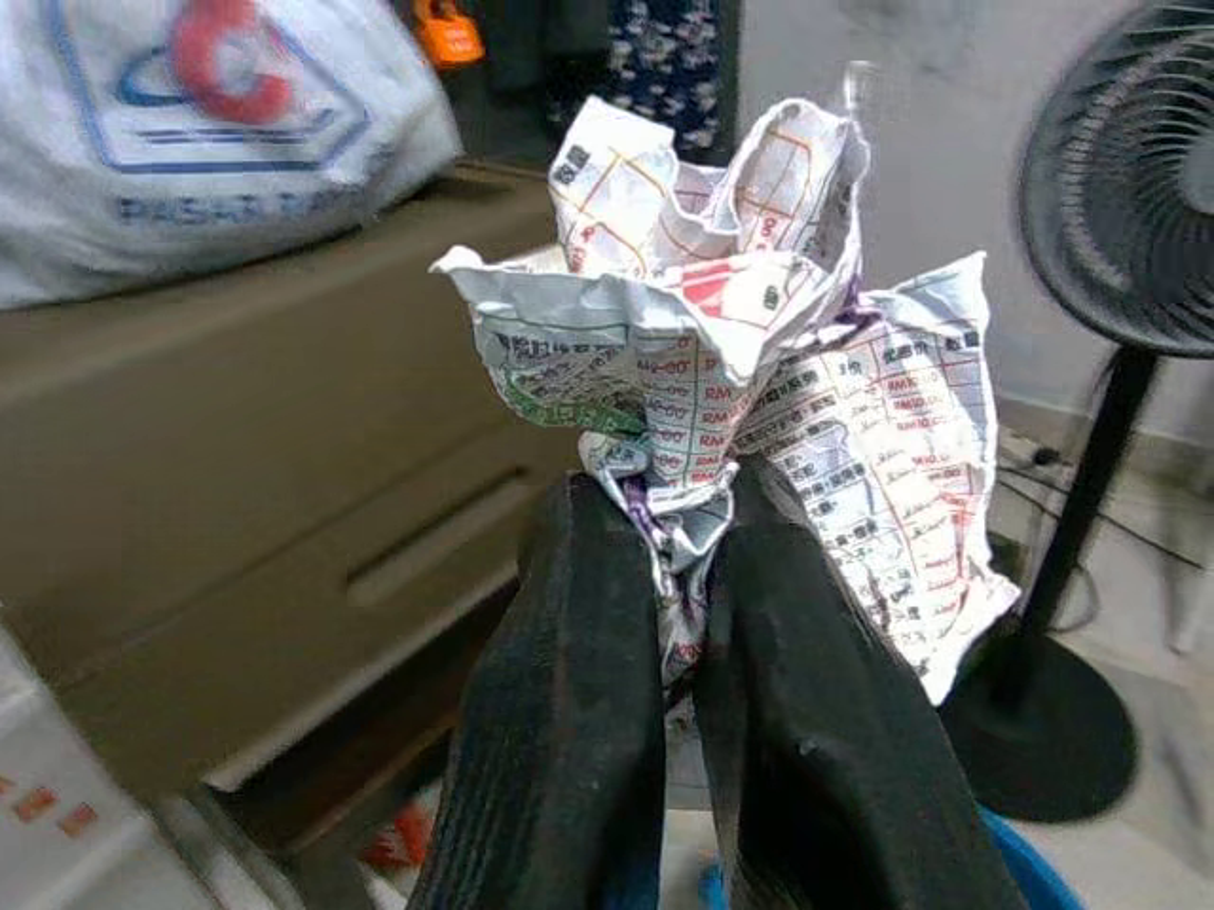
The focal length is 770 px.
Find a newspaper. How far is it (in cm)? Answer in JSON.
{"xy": [693, 327], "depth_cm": 6.8}
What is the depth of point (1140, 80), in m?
0.52
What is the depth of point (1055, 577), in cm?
80.4
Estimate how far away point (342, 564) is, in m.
0.39
